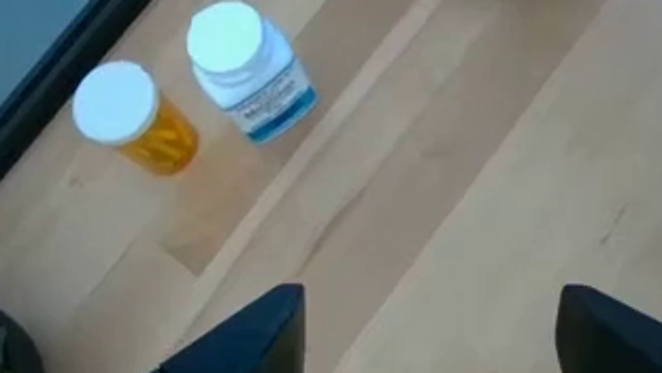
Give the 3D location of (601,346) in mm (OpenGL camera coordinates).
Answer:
(35, -20, -86)

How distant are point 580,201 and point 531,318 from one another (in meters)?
0.07

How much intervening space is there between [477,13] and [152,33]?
0.21 metres

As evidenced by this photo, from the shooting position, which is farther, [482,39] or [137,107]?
[482,39]

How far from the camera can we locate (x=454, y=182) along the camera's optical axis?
0.38 meters

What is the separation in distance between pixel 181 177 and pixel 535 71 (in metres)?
0.21

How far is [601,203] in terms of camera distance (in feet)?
1.18

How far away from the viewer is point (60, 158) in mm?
438

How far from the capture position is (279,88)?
370 millimetres

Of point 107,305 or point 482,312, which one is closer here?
point 482,312

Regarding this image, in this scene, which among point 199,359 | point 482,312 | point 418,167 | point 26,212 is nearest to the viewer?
point 199,359

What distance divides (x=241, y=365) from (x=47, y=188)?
1.286 feet

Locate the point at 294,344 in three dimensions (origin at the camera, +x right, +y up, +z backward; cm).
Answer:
(-0.5, -2.2, -9.6)

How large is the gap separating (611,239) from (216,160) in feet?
0.75

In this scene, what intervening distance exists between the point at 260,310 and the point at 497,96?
31.8cm

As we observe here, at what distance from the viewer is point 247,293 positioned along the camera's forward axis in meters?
0.39

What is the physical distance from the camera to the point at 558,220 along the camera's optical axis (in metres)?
0.36

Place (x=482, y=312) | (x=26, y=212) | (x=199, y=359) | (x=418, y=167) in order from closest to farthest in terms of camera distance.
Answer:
(x=199, y=359) → (x=482, y=312) → (x=418, y=167) → (x=26, y=212)

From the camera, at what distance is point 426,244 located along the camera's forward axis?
0.37 m

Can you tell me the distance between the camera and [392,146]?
1.292ft

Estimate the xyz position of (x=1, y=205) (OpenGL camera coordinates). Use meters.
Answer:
(-0.204, -0.012, -0.437)

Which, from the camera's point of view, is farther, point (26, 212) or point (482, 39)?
point (26, 212)

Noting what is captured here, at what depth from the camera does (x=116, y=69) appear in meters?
0.37
